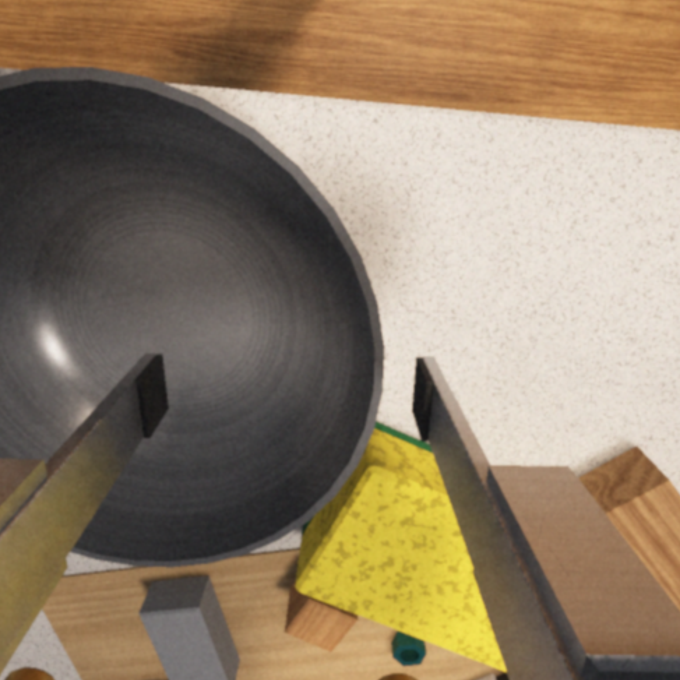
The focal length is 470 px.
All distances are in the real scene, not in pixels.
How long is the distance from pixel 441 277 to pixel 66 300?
0.154 m

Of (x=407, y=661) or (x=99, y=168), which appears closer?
(x=99, y=168)

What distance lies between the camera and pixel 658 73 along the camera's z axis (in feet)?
2.477

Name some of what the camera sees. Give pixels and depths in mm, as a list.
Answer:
- sponge (397, 550): 197 mm
- nut (408, 649): 269 mm
- block (317, 620): 228 mm
- bowl (127, 265): 186 mm

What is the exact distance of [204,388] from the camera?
0.680 ft

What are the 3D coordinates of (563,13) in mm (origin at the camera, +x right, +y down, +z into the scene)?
(343, -503, 724)

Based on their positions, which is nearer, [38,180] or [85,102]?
[85,102]

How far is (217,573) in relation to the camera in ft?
0.831

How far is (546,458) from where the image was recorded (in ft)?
0.733

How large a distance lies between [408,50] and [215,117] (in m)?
0.757

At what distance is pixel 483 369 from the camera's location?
8.12 inches

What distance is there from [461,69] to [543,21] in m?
0.136

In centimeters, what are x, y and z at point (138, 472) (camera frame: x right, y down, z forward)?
(-8.7, 5.7, 20.3)

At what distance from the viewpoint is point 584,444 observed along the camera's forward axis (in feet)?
0.722

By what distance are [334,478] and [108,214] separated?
130 mm

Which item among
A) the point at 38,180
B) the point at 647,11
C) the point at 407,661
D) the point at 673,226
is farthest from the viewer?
the point at 647,11

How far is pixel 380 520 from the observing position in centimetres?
19.1

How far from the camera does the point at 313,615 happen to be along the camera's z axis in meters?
0.226
